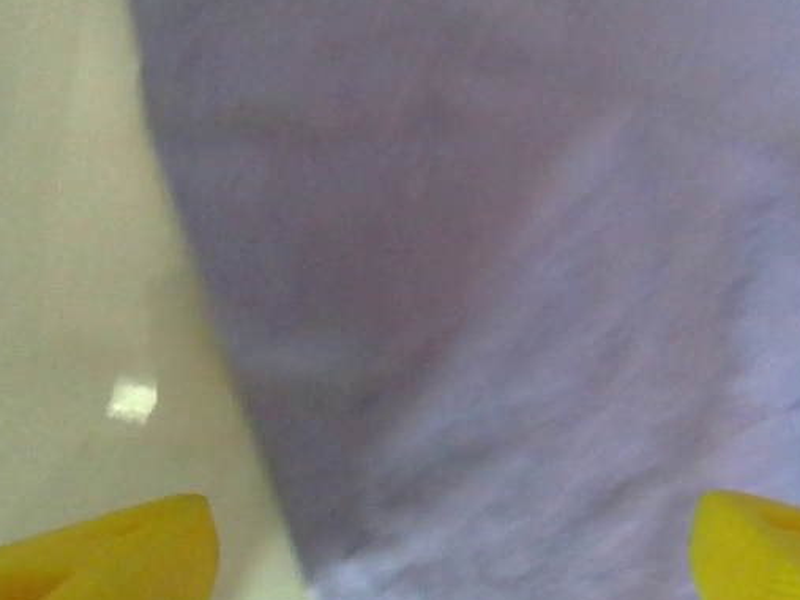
In my own camera frame, to point at the lavender cloth at (562, 206) I have to go up.
In the gripper's forward direction, the gap from the tips to the lavender cloth at (562, 206) measures 5.7 cm.
Seen from the wrist camera, the lavender cloth at (562, 206) is offset from the fingertips by 2.3 cm right.
